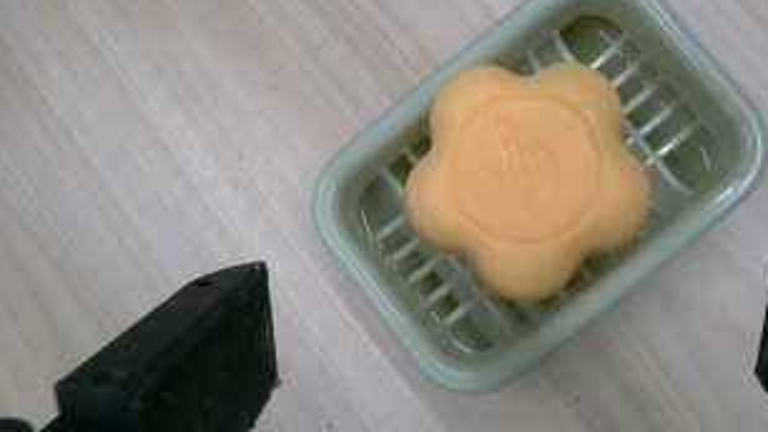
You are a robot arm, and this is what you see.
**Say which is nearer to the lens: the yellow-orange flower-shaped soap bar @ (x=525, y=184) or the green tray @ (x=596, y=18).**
the yellow-orange flower-shaped soap bar

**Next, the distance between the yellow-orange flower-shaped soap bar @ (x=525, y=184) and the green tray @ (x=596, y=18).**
7.1 centimetres

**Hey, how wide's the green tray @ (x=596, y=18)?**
8.3 centimetres

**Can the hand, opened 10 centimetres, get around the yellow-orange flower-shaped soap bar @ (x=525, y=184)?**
yes

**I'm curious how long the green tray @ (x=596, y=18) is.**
11.8 centimetres

